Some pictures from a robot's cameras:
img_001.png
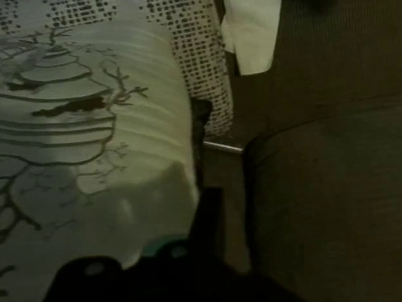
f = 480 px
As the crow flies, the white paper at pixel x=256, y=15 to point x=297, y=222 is 34 cm.
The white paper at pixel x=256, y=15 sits 77 cm from the camera.
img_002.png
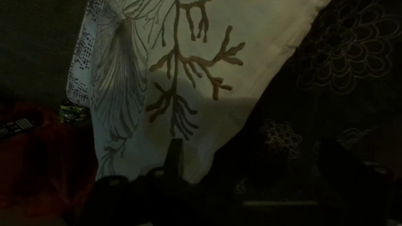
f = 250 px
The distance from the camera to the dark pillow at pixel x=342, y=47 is 23 cm.
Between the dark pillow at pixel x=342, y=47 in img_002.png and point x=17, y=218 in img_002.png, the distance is 94 cm.
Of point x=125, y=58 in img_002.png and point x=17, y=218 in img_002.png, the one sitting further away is point x=17, y=218 in img_002.png.
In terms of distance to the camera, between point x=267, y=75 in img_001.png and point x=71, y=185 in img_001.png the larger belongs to point x=267, y=75 in img_001.png.
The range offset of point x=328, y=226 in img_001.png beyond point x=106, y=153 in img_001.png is 33 cm.
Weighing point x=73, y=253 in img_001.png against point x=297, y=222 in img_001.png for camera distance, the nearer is point x=73, y=253 in img_001.png.
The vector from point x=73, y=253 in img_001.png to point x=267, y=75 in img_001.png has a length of 57 cm.
